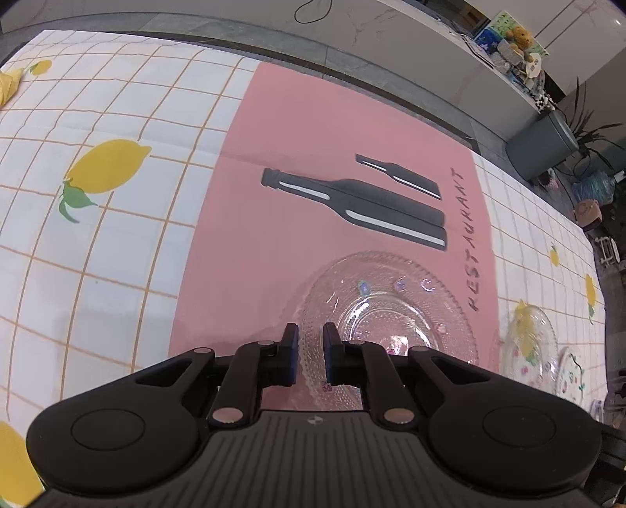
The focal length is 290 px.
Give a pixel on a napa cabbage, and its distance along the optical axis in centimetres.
This photo doesn't show any napa cabbage.
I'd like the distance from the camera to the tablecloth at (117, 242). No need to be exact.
16 cm
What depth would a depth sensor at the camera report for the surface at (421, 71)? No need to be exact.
102 cm
